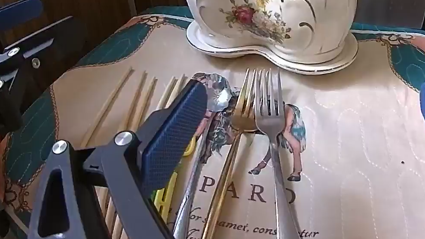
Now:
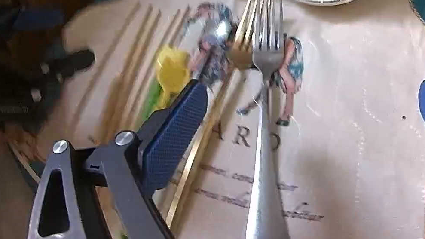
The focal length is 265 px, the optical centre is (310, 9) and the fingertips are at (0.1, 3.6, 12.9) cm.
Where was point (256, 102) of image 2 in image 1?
[265, 162]
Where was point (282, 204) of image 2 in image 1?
out of view
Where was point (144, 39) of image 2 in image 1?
[141, 104]
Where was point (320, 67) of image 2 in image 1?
[321, 128]
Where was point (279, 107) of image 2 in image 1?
[289, 165]
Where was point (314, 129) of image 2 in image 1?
[325, 181]
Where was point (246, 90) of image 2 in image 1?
[254, 153]
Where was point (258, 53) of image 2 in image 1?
[260, 118]
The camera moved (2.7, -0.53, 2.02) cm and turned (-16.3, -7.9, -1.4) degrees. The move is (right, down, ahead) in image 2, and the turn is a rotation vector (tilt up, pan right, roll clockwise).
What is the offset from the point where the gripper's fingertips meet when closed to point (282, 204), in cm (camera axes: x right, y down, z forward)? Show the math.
Match in image 1: out of view, so can't triangulate
Estimated depth ≈ 11.4 cm
Right of the camera ≈ -1.6 cm
Down from the camera ≈ 10.5 cm
Offset = (right, down, depth) - fingertips = (-1.6, 10.5, 11.4) - (0.1, 3.6, 12.9) = (-1.7, 6.9, -1.5) cm
Would the fingertips close on that exact spot? no
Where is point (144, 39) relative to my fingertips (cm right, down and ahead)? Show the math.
Match in image 1: (141, 104)
Lens distortion: too large to triangulate
Estimated depth ≈ 20.5 cm
Right of the camera ≈ -15.1 cm
Down from the camera ≈ 2.7 cm
Offset = (right, down, depth) - fingertips = (-15.1, 2.7, 20.5) - (0.1, 3.6, 12.9) = (-15.2, -0.9, 7.6) cm
Would the fingertips close on that exact spot? no
